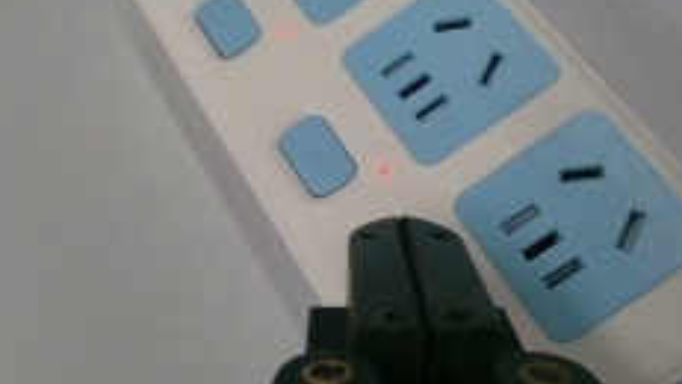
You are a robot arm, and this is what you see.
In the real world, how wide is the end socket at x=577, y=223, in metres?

Maybe 0.034m.

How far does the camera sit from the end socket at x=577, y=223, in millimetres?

Close to 119mm.

